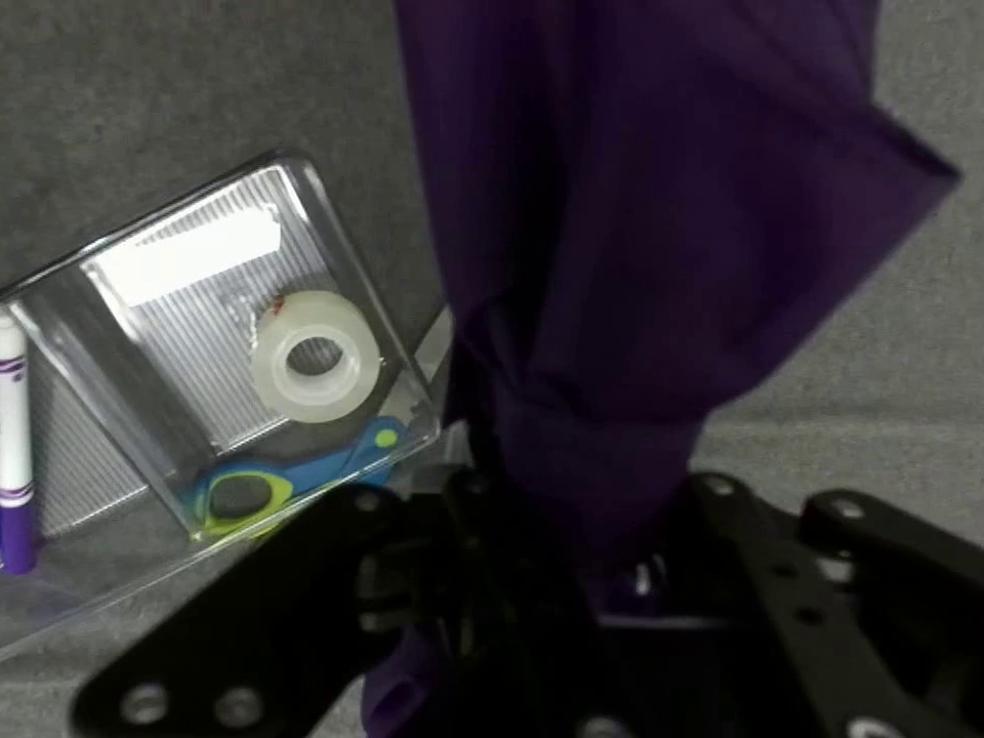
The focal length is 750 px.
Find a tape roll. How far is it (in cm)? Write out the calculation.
Pixel: (316, 398)
Opposite edges: (316, 291), (316, 422)
Apparent size = 422 - 291 = 131 px
Physical size ≈ 5.5 cm
Depth = focal length * physical size / apparent size = 750 * 5.5 / 131 = 31.5 cm
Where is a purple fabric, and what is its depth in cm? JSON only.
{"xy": [675, 177], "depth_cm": 11.6}
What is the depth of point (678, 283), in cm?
12.1
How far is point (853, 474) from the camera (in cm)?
43.8
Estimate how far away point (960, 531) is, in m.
0.482
